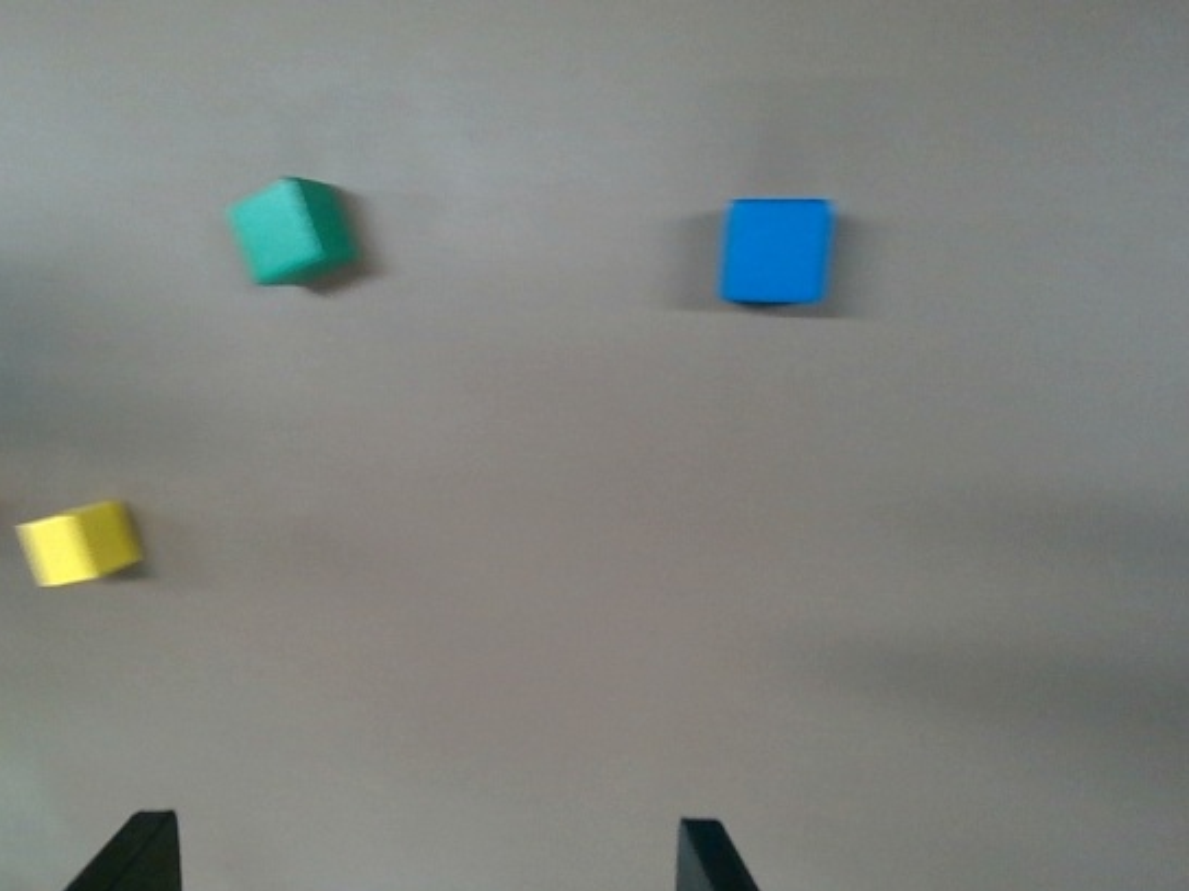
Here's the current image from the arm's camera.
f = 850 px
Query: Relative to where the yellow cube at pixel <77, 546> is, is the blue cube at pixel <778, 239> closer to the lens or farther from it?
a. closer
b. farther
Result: a. closer
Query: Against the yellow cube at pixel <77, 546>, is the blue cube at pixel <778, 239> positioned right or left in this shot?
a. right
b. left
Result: a. right
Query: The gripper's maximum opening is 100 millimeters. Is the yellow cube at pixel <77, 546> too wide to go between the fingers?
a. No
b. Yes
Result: a. No
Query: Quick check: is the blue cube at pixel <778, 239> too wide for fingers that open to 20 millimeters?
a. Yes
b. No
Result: a. Yes
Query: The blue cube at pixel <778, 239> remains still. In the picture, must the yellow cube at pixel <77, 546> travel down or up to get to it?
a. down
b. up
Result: b. up
